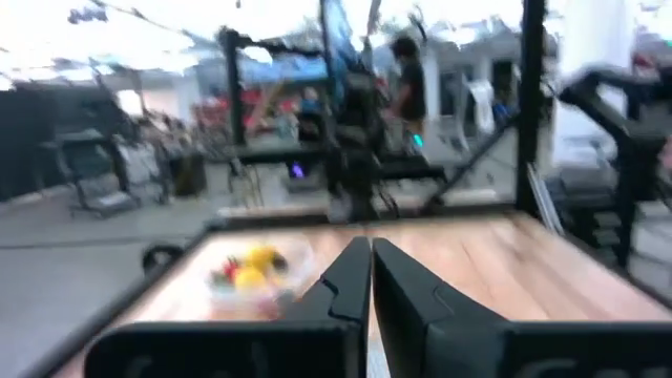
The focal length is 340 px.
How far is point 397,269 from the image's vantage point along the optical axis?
80 millimetres

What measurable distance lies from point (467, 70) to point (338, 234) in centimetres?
396.3

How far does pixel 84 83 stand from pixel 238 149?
3.599 meters

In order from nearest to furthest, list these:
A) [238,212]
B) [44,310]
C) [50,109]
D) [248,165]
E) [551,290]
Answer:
[551,290] → [238,212] → [248,165] → [44,310] → [50,109]

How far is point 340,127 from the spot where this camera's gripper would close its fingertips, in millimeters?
477

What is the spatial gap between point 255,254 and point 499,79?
14.019 ft

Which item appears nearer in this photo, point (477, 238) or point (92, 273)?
point (477, 238)

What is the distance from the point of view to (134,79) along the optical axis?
3.773 meters

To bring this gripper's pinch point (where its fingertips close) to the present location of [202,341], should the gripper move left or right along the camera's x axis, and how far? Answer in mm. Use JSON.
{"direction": "left", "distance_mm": 24}

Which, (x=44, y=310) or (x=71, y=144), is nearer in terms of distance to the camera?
(x=44, y=310)

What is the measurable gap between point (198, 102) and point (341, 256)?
441.2cm

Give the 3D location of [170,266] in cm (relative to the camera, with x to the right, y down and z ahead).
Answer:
(-32.2, 14.1, 64.7)

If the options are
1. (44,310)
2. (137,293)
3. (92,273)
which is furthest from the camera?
(92,273)

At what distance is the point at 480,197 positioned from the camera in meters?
0.830

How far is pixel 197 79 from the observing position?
12.957 feet

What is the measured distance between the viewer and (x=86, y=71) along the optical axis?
141.59 inches

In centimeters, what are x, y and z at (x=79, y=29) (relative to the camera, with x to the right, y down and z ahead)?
(-271.3, -169.6, 351.2)

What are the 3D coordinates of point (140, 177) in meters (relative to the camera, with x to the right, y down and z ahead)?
(-2.309, -0.166, 3.923)

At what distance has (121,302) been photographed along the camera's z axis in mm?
518

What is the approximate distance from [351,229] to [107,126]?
13.239 ft

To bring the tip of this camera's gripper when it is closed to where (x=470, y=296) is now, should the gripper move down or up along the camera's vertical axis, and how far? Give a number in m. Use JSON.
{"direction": "down", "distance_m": 0.129}

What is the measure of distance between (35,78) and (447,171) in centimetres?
433.0

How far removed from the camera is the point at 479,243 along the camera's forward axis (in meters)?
0.645

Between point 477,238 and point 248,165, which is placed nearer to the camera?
point 477,238

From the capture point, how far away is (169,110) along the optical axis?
12.974ft

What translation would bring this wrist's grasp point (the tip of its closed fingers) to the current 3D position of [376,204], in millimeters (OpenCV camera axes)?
(78, 9, 693)

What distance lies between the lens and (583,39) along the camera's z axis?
2.780 meters
